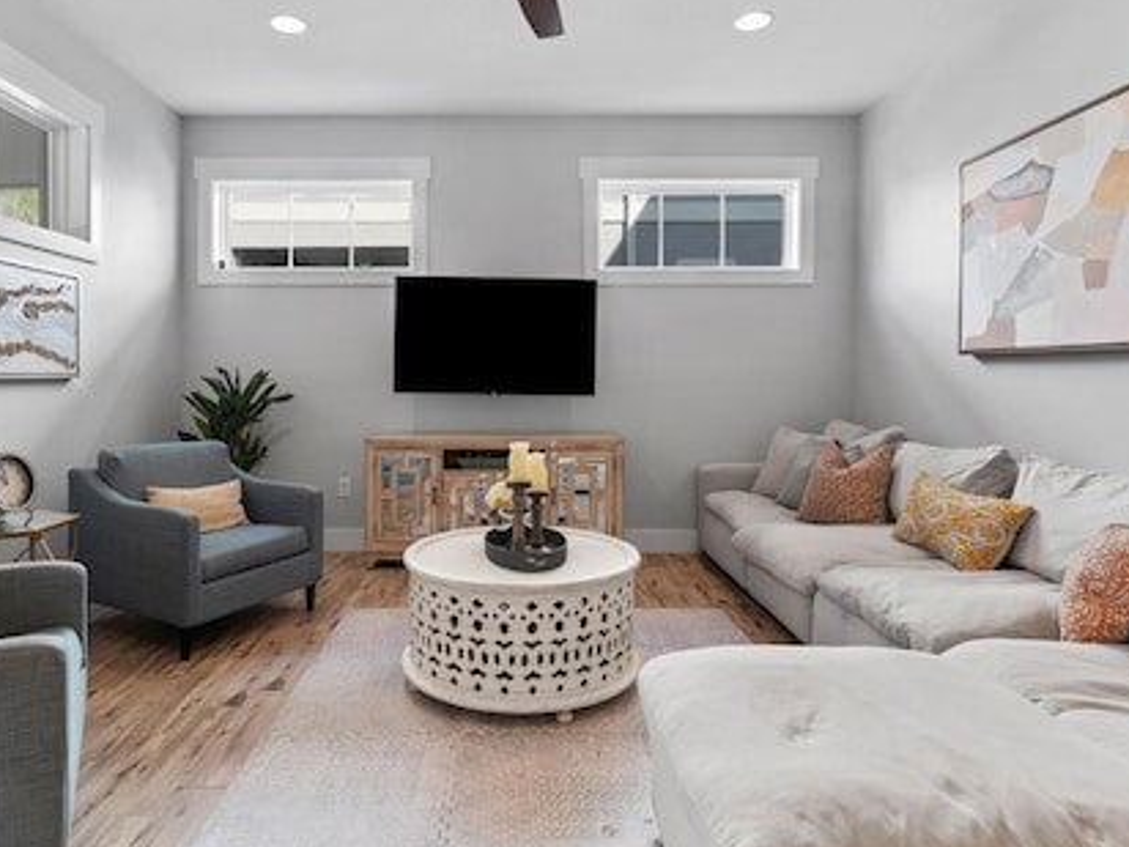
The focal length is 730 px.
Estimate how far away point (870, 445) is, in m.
3.723
